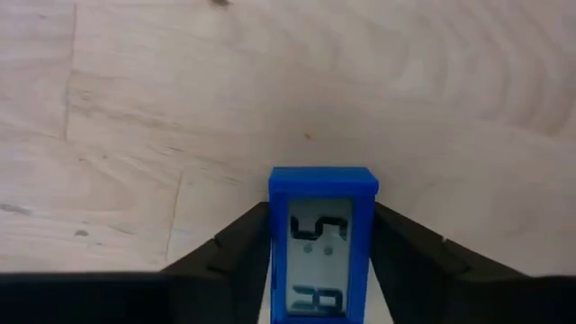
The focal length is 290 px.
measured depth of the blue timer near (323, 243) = 9.9 centimeters.
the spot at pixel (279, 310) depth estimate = 10.2 centimeters.
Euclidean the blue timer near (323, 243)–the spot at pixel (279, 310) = 2.9 centimeters.
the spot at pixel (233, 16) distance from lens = 9.4 centimeters.
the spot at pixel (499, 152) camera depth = 10.3 centimeters.
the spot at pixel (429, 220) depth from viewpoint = 11.0 centimeters.
